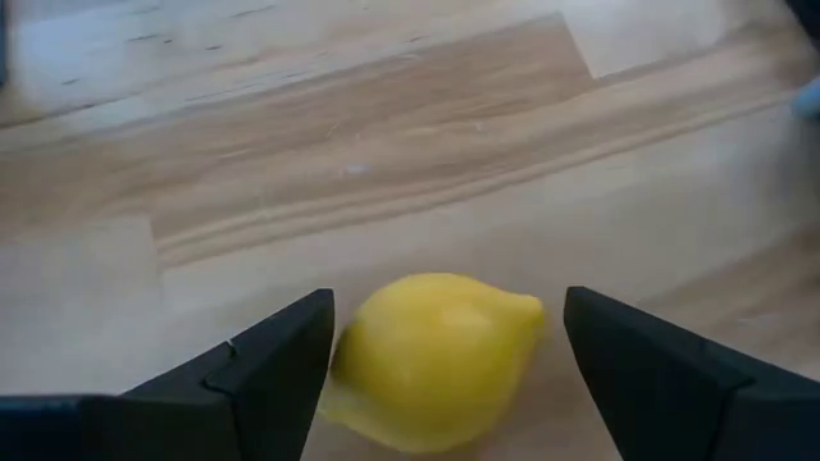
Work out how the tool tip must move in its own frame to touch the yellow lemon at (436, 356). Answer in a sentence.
The move that takes the tool tip to the yellow lemon at (436, 356), in its own frame, is 0.6 cm left, 0.7 cm down and 1.3 cm back.
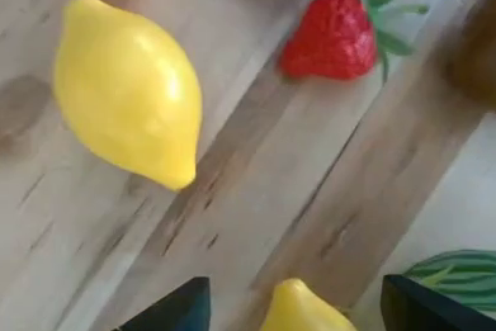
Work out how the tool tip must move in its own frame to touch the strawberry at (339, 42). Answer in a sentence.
The move that takes the tool tip to the strawberry at (339, 42), in its own frame, is 1.4 cm right, 6.3 cm up and 5.0 cm forward.
